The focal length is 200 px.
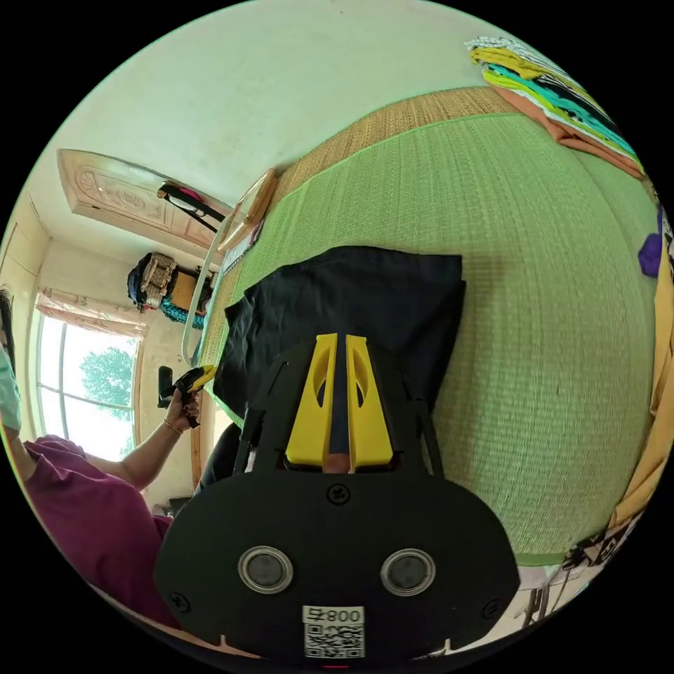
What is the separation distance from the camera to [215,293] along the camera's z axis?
0.924m

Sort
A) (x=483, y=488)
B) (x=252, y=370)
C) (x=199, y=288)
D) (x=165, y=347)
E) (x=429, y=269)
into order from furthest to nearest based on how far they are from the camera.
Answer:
(x=165, y=347)
(x=199, y=288)
(x=252, y=370)
(x=429, y=269)
(x=483, y=488)

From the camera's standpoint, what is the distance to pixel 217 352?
0.703m

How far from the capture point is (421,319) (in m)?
0.210

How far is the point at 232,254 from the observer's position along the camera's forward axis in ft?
2.632

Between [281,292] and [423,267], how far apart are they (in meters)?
0.319

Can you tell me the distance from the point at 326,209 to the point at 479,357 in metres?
0.445

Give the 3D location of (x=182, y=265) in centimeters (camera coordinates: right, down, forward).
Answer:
(-190.8, -91.7, 182.4)

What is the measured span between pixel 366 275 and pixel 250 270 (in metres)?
0.532

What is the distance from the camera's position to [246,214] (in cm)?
65.5

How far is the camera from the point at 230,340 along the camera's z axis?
580 millimetres

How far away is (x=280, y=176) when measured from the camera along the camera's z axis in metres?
0.726

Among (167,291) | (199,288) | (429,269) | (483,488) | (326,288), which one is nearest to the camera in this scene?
(483,488)

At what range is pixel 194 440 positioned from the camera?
242.2cm

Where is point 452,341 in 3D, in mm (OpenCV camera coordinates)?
(121, 0, 191)

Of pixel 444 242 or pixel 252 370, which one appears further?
pixel 252 370

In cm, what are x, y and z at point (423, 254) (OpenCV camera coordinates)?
(11.5, -11.8, 23.9)

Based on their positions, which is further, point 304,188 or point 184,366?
point 184,366

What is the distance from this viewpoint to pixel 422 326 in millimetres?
207

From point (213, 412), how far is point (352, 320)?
2.841m

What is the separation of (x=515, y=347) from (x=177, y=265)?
2.829 metres

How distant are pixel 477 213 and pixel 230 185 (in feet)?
4.064
